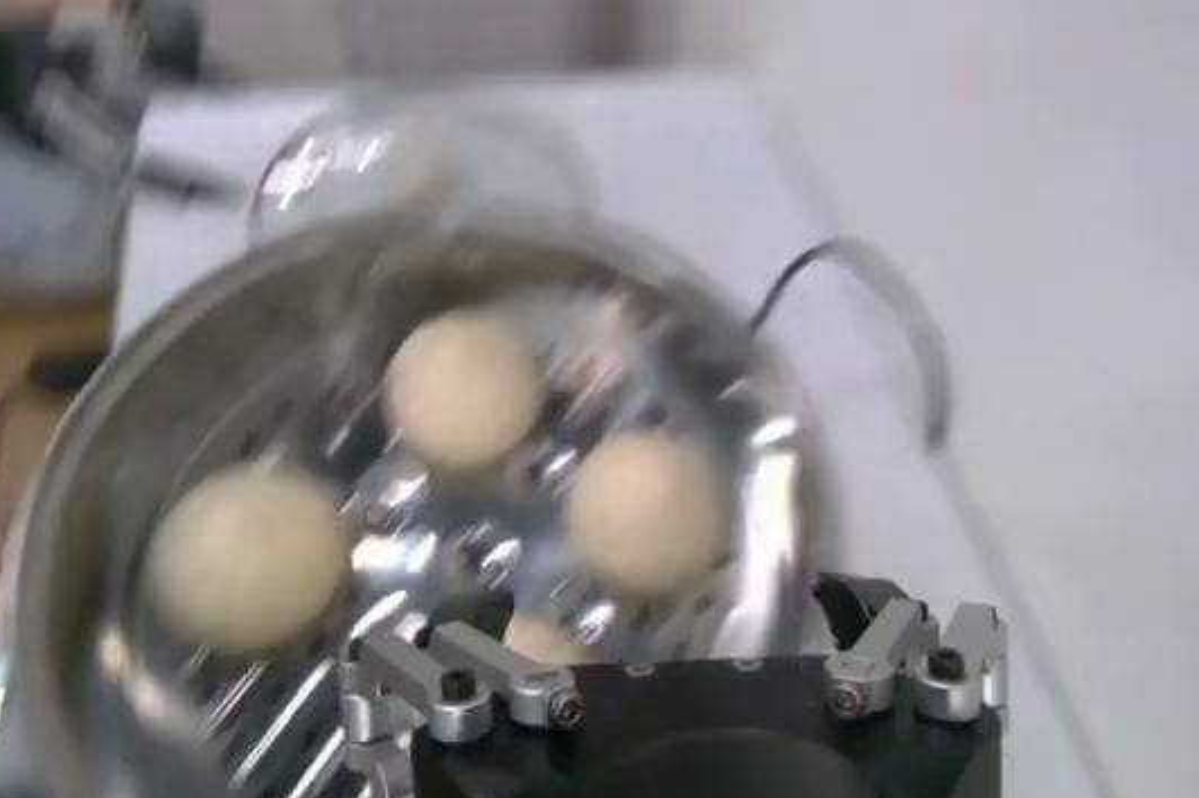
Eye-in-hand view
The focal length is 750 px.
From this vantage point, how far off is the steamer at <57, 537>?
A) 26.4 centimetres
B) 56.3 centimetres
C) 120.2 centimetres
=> A) 26.4 centimetres
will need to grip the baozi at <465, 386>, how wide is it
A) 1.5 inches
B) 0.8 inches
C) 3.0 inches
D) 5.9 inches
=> C) 3.0 inches
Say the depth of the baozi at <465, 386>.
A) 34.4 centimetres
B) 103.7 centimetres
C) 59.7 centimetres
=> A) 34.4 centimetres
